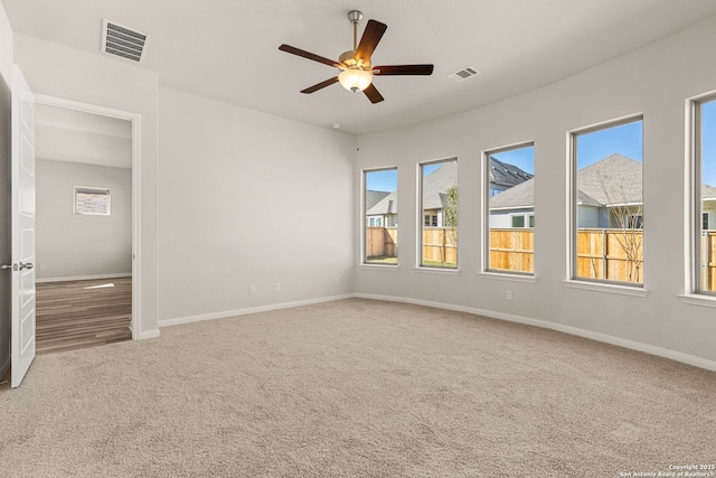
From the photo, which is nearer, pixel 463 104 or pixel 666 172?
pixel 666 172

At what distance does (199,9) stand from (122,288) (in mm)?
6479

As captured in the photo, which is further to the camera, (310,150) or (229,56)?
(310,150)

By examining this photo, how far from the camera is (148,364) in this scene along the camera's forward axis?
3.20 metres

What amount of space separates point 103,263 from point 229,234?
601 cm

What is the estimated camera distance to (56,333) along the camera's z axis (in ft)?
13.7

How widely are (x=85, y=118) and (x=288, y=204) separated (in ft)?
10.6

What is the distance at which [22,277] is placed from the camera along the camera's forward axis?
9.29 ft

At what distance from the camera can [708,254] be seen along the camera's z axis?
325 cm

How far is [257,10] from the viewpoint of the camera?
2.95m

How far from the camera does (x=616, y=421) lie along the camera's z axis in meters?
2.22

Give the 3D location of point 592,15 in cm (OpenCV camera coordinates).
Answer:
(192, -184, 298)

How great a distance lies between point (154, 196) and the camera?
4062mm

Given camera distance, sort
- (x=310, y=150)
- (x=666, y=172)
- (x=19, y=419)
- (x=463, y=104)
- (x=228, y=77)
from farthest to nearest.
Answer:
(x=310, y=150) → (x=463, y=104) → (x=228, y=77) → (x=666, y=172) → (x=19, y=419)

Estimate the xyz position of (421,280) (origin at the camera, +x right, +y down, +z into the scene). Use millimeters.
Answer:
(1022, 670, 5883)

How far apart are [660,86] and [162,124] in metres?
5.33

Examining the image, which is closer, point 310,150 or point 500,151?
point 500,151

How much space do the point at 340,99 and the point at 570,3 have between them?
2.76m

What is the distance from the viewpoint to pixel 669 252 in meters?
3.37

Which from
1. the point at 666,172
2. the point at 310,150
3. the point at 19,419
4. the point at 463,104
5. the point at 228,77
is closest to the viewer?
the point at 19,419

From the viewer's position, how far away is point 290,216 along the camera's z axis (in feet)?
18.8

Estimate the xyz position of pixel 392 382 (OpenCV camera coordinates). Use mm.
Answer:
(265, 1111, 2820)

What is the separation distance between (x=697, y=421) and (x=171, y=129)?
5.54m
